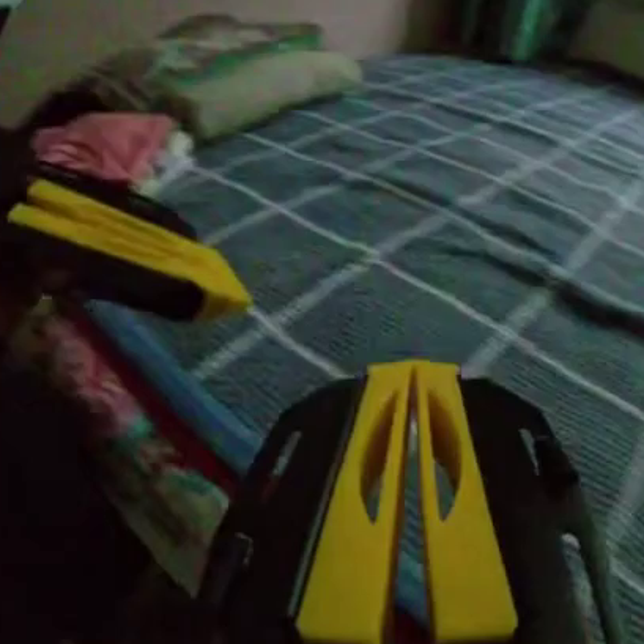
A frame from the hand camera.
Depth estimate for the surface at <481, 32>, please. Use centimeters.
149 cm
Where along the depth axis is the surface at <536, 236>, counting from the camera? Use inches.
21 in
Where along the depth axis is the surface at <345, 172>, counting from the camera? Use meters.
0.69 m
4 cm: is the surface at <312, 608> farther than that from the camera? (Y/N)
Y
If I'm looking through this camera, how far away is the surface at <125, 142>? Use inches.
25 in
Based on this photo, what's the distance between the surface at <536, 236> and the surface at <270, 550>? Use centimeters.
58 cm
